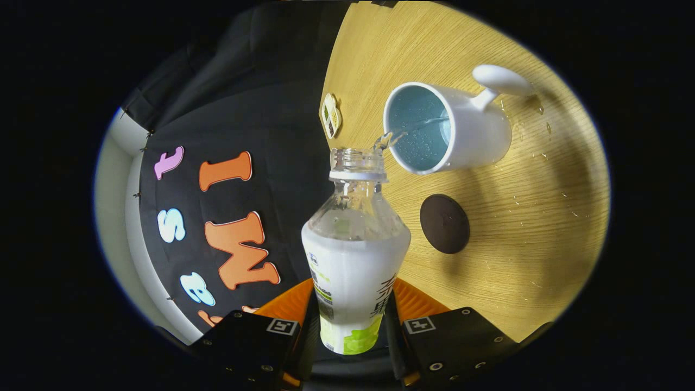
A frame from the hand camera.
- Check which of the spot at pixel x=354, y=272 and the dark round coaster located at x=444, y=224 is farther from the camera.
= dark round coaster located at x=444, y=224
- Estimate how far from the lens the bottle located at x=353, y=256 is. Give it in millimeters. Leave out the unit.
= 78
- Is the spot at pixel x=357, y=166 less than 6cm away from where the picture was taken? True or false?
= False.
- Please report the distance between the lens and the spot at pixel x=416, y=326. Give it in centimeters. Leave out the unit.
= 6.2
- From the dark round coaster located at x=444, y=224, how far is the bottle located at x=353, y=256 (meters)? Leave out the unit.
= 0.212
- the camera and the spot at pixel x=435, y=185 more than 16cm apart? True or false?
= True.
